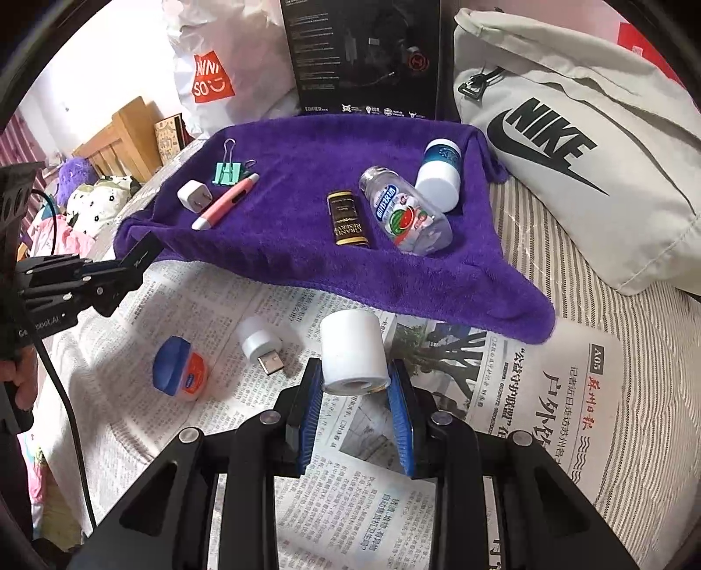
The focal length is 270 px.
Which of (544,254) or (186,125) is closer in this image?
(544,254)

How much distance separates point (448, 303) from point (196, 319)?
0.18m

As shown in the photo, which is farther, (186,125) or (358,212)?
(186,125)

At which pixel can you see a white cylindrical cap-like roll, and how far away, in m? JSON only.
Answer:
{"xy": [353, 354], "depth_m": 0.104}

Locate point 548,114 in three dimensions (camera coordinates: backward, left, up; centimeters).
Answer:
(-14.7, -16.6, 15.8)

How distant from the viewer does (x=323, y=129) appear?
270mm

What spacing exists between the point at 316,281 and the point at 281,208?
9.4cm

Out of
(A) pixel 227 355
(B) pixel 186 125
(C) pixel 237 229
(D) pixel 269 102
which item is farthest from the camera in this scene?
(B) pixel 186 125

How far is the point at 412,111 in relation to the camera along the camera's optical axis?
0.940 ft

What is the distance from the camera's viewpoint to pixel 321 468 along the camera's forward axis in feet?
0.40

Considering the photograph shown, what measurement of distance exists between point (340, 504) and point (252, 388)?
0.281ft

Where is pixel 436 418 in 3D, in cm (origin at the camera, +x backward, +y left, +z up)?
(-7.7, -2.6, -3.8)

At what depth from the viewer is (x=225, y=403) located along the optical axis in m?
0.14

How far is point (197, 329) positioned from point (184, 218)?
14.4 cm

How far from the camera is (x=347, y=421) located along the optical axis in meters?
0.14

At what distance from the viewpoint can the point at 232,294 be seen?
0.19 meters

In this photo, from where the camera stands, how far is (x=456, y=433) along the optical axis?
2.73 inches

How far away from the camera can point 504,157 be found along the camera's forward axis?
21.8 centimetres

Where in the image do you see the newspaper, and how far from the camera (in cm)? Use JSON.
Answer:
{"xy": [547, 394], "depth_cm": 12.6}
